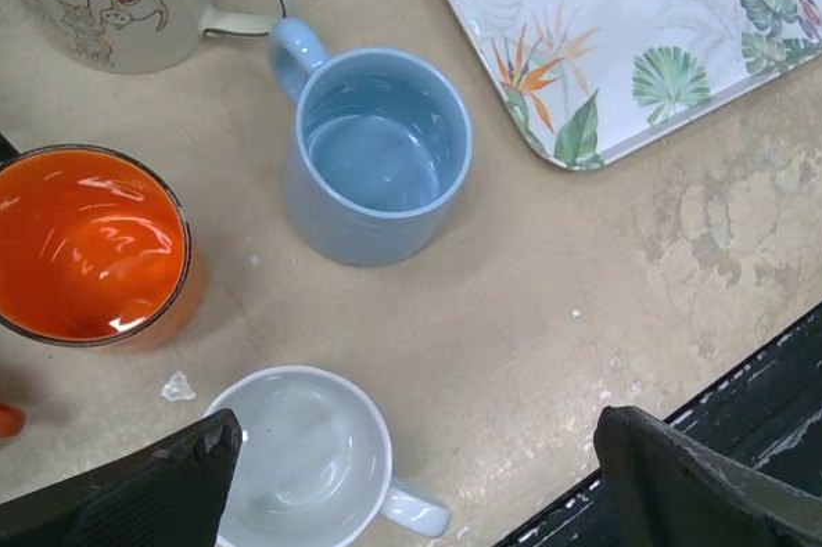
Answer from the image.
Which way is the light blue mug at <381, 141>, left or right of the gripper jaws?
Left
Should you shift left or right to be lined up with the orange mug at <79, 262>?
Left
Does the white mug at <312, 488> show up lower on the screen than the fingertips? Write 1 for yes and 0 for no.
1
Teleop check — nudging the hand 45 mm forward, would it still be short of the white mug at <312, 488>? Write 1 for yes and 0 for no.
1
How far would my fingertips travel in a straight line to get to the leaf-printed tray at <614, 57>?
385 mm
